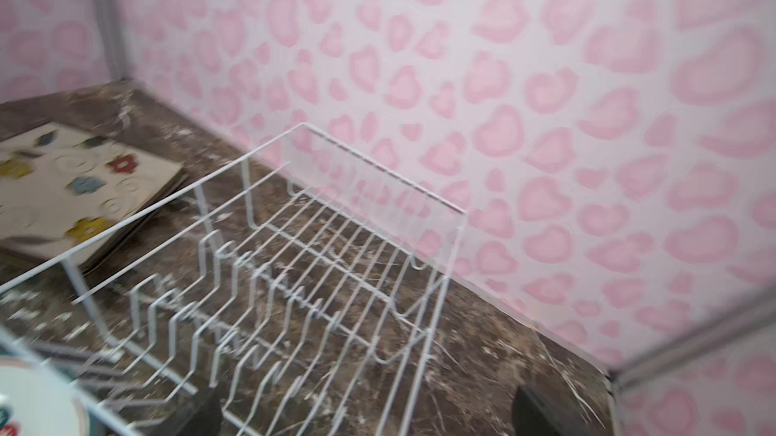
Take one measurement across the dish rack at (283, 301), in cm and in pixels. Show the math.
Actual size ~ 44.9 cm
Edge pixels: (176, 406), (328, 133)
Size in the image = sqrt((328 - 176)**2 + (406 - 133)**2) = 312 px
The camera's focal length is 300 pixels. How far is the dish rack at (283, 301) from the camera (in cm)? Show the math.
Depth = focal length * actual size / size in the image = 300 * 44.9 / 312 = 43.2 cm
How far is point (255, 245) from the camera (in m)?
0.474
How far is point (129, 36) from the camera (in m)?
0.645
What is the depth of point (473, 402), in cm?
41.4
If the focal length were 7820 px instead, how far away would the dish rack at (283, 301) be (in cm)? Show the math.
Depth = focal length * actual size / size in the image = 7820 * 44.9 / 312 = 1125.4 cm
